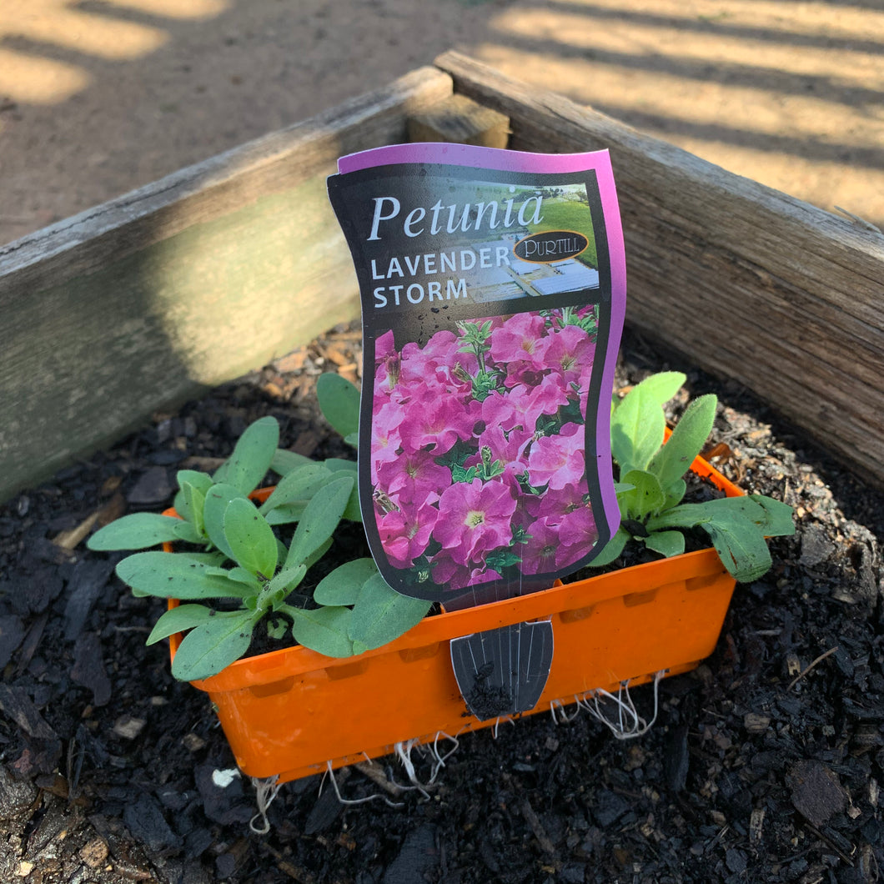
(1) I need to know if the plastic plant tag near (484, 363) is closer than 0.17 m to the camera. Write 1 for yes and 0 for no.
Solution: 0
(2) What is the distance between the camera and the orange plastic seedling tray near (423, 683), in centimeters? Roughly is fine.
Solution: Depth: 34 cm.
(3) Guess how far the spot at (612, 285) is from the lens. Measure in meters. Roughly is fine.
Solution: Approximately 0.30 m.
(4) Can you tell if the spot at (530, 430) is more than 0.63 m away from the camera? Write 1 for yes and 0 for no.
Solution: 0
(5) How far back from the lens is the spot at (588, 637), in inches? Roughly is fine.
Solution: Close to 14 in.
